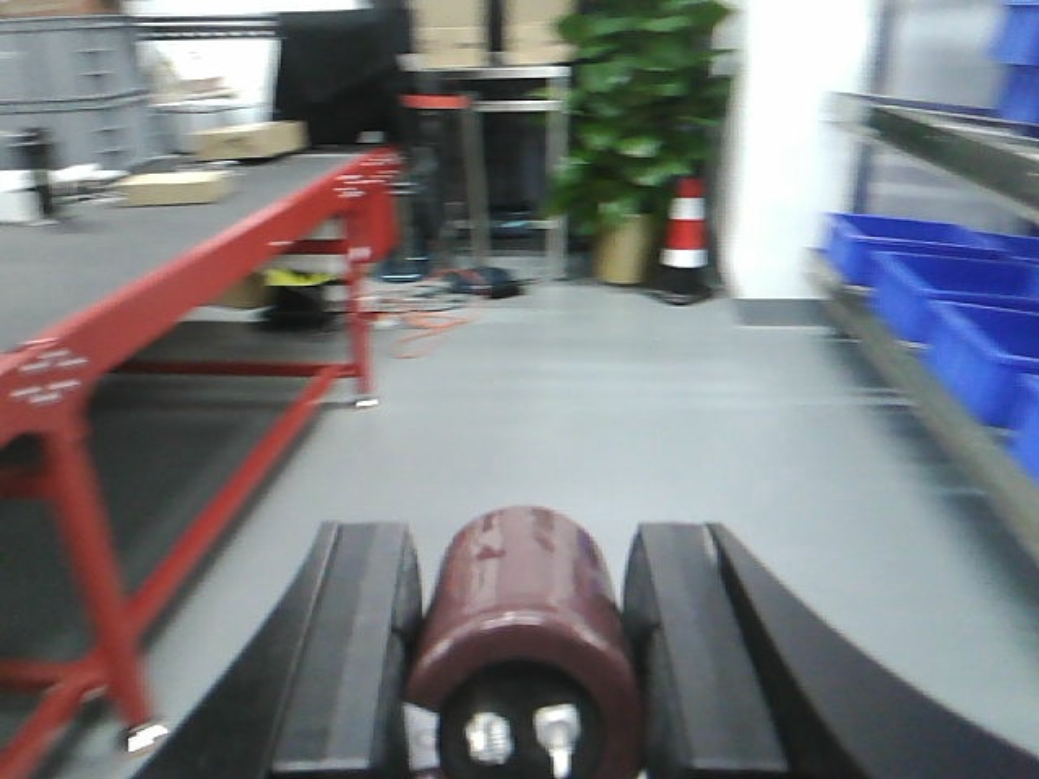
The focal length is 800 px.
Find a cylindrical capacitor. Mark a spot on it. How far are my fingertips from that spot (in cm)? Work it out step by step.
Where the fingertips would meet: at (519, 563), depth ≈ 12.0 cm
Cylindrical capacitor: at (520, 627), depth ≈ 8.9 cm
Ahead = object depth - fingertip depth = 8.9 - 12.0 = -3.1 cm
Right of the fingertips ≈ 0.0 cm
Down from the fingertips ≈ -0.1 cm
Distance = √(ahead² + right² + down²) = √((-3.1)² + 0.0² + (-0.1)²) = 3.1 cm
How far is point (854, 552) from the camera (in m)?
1.870
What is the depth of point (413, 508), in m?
2.095
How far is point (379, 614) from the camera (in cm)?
9.6
